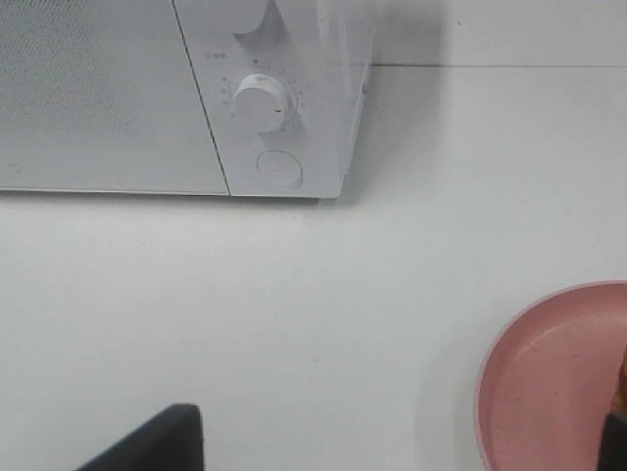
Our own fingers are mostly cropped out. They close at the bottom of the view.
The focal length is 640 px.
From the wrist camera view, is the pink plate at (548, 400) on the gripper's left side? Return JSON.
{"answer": false}
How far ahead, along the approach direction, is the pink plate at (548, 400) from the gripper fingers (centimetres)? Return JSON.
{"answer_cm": 24.0}
